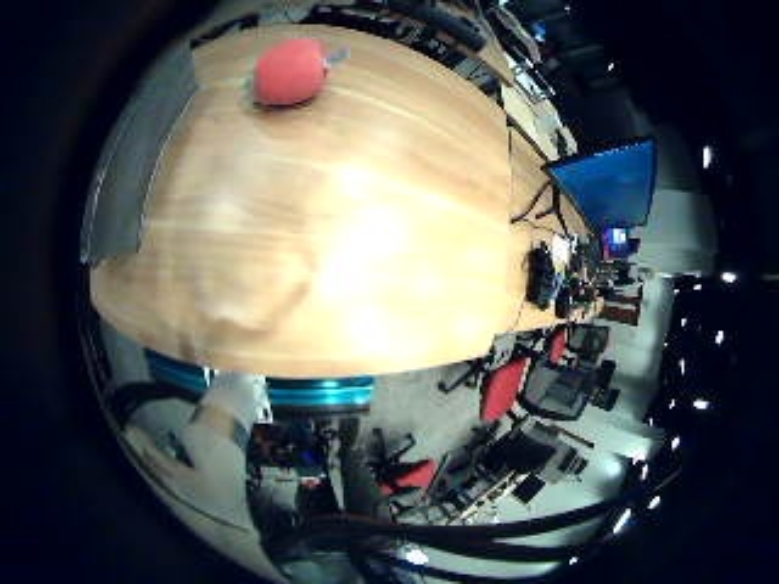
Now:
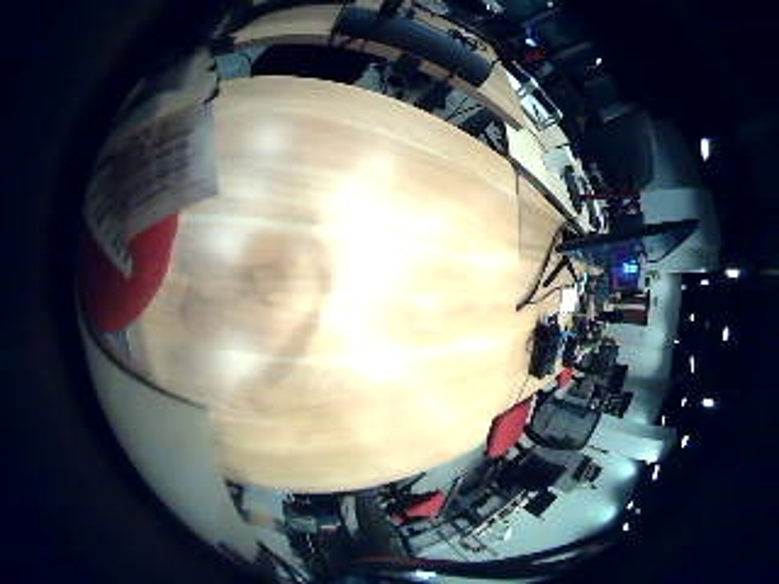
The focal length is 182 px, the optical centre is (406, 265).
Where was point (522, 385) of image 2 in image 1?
[520, 308]
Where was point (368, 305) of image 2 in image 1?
[397, 147]
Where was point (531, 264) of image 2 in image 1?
[523, 192]
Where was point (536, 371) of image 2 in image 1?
[534, 297]
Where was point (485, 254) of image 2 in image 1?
[482, 153]
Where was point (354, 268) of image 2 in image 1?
[389, 123]
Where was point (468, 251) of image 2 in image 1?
[469, 145]
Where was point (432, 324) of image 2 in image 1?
[442, 180]
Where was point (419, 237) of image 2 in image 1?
[434, 122]
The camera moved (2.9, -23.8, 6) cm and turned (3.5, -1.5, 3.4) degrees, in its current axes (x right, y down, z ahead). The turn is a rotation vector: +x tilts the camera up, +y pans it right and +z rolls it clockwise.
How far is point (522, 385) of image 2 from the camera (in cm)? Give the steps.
Match in image 1: (520, 308)
Lens distortion: too large to triangulate
Estimated depth: about 47.6 cm
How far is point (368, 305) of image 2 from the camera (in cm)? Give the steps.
Match in image 1: (397, 147)
Lens distortion: too large to triangulate
Estimated depth: about 23.2 cm
